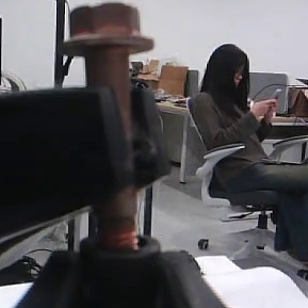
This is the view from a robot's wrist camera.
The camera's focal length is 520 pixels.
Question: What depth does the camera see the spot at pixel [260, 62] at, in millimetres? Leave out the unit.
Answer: 4683

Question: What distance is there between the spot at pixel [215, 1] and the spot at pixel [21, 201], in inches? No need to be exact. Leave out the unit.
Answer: 180

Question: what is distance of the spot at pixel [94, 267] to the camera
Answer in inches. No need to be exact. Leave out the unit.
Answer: 4

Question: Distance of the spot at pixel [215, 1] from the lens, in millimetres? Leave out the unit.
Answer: 4439

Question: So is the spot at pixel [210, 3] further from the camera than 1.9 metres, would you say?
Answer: yes

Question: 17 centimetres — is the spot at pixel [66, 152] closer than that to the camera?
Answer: yes

